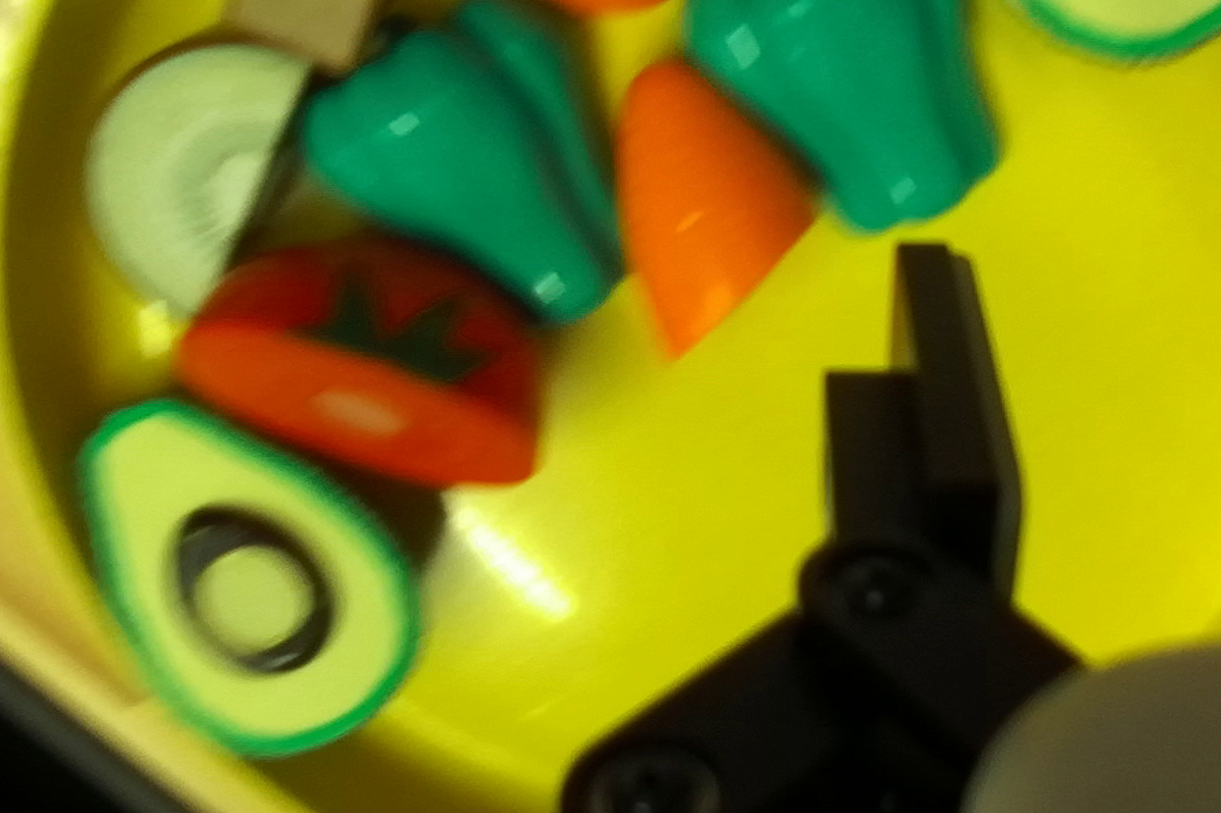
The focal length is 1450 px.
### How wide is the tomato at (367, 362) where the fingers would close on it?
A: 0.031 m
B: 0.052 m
B

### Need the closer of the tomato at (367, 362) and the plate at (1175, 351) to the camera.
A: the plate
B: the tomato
B

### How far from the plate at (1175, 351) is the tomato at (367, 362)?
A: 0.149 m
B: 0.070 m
A

